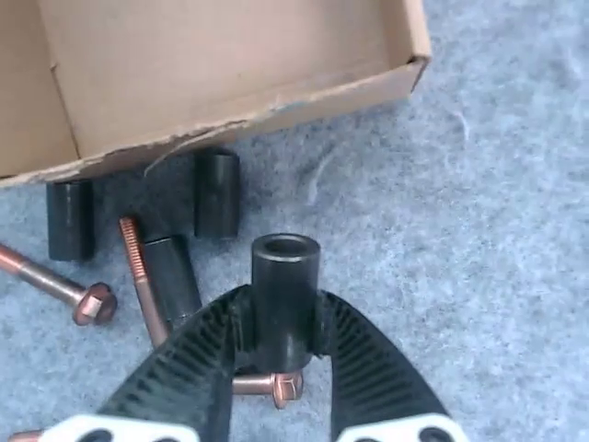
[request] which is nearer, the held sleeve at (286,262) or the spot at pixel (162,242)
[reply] held sleeve at (286,262)
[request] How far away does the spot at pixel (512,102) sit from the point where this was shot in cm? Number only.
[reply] 15.7
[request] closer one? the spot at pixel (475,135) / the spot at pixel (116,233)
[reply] spot at pixel (475,135)
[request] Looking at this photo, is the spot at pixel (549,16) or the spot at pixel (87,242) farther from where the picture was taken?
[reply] spot at pixel (87,242)
